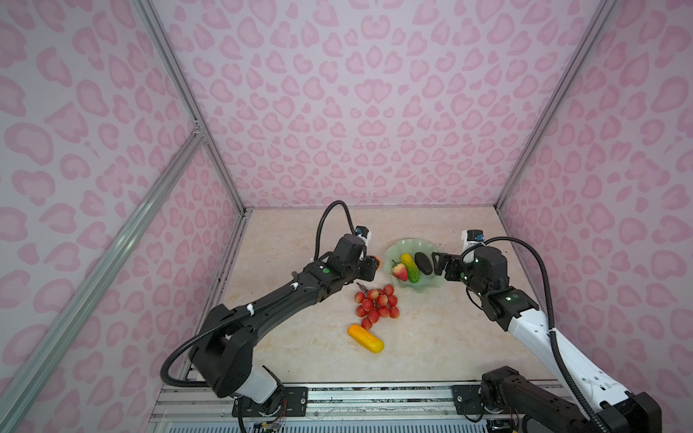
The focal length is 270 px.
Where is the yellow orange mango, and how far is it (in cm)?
(365, 337), 82.9 cm
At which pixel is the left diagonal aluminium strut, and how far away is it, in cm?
(81, 296), 53.1 cm
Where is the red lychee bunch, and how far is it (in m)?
(374, 304), 0.896 m
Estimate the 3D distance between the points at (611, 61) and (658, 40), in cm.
11.4
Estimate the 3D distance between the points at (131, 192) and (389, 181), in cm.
87.0
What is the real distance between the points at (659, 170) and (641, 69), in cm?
25.1
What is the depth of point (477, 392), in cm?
75.3
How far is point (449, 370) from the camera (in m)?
0.808
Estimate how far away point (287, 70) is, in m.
0.848
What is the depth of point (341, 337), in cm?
86.8
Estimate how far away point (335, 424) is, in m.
0.716
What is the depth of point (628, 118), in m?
0.693
